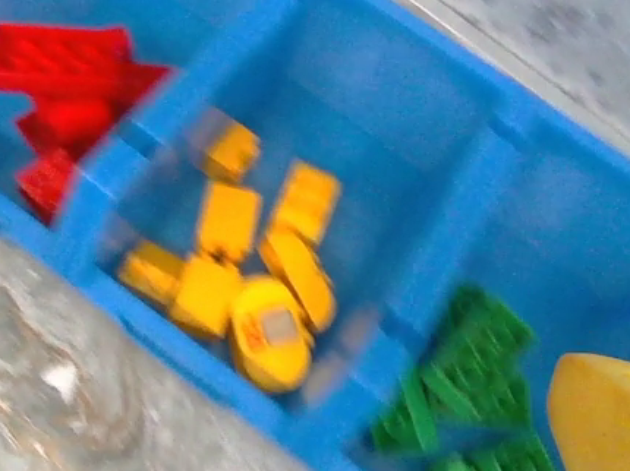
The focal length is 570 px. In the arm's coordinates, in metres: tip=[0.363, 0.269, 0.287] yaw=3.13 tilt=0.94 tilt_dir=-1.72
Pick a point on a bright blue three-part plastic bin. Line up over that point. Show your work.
Bright blue three-part plastic bin: pixel (471, 183)
Where the gripper would land: (186, 446)
Offset right in the picture ≈ 0.137 m
Offset up in the picture ≈ 0.121 m
Picture right, in the arm's axes = (cos(yaw), sin(yaw)) = (cos(3.13), sin(3.13)) = (-1.000, 0.012)
Picture up, in the arm's axes = (-sin(yaw), cos(yaw)) = (-0.012, -1.000)
Move = offset right × picture right + offset up × picture up = 0.137 × (-1.000, 0.012) + 0.121 × (-0.012, -1.000) = (-0.138, -0.119) m
Target = tip + move = (0.363, 0.269) + (-0.138, -0.119) = (0.225, 0.150) m
Distance to move = √((-0.138)² + (-0.119)²) = 0.182 m
Already lined up (within 0.02 m)? 0.182 ≥ 0.02, so no
